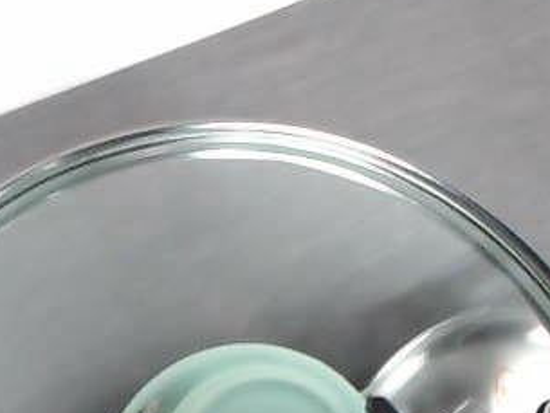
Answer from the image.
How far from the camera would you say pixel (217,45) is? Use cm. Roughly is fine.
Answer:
approximately 62 centimeters
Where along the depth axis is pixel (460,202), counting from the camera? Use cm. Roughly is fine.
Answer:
approximately 18 centimeters
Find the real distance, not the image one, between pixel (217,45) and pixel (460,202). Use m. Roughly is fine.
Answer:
approximately 0.46 meters
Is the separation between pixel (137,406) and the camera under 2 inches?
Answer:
no
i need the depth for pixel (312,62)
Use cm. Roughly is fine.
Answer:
approximately 61 centimeters
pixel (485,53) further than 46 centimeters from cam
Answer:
yes
